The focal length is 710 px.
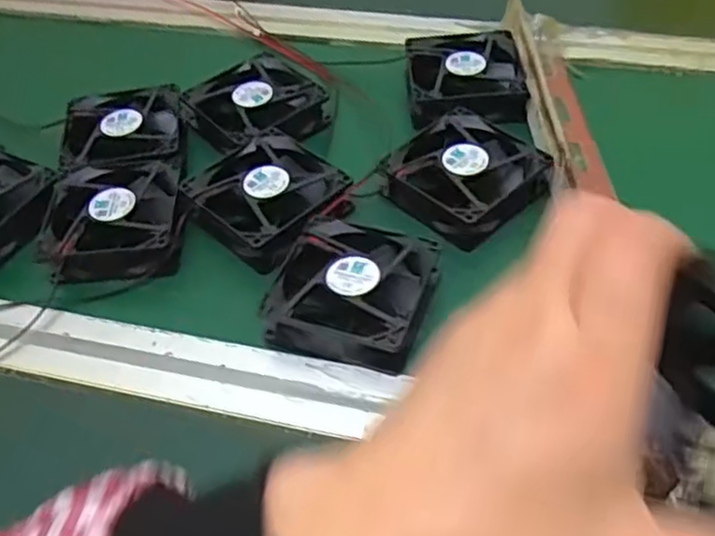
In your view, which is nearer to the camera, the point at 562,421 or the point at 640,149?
the point at 562,421

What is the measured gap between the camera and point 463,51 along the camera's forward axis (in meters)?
0.515

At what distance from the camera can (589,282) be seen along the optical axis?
194 millimetres

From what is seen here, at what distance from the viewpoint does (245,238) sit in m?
0.409

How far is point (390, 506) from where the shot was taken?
18.6 cm

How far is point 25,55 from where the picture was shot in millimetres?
608

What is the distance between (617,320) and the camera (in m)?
0.187

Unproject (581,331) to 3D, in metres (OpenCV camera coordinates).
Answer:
(0.060, 0.017, 0.188)

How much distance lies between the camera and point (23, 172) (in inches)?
18.35

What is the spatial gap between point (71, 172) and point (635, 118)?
0.414 meters

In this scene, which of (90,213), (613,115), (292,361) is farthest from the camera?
(613,115)

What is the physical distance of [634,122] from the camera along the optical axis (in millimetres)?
552

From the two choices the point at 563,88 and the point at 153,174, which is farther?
the point at 563,88

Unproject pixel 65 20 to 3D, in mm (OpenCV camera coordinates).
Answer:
(-259, -219, 633)

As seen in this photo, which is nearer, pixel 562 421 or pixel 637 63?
pixel 562 421

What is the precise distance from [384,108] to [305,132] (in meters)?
0.065

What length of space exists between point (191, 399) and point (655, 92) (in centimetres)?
40.9

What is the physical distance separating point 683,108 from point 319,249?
1.056ft

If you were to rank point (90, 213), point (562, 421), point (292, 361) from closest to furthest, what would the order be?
1. point (562, 421)
2. point (292, 361)
3. point (90, 213)

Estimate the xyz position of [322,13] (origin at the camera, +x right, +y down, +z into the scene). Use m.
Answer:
(-0.030, -0.216, 0.608)

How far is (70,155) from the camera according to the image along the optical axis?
0.469m

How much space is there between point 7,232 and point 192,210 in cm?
11.4

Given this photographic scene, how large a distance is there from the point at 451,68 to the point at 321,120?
3.89 inches
